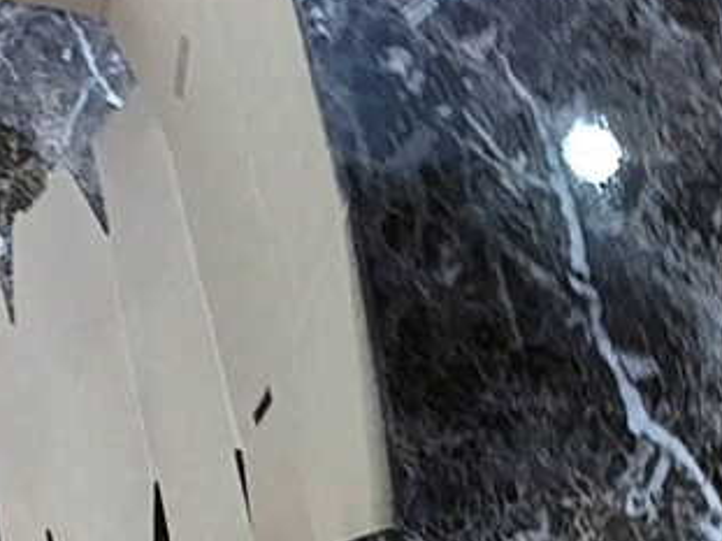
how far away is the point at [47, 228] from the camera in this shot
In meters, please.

0.41 meters.

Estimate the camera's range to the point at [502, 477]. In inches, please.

I'd estimate 10 inches.

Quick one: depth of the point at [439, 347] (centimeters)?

Approximately 27 centimeters.

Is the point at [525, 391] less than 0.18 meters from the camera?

No

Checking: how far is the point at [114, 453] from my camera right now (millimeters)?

Depth: 343 millimeters.

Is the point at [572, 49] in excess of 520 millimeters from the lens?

No

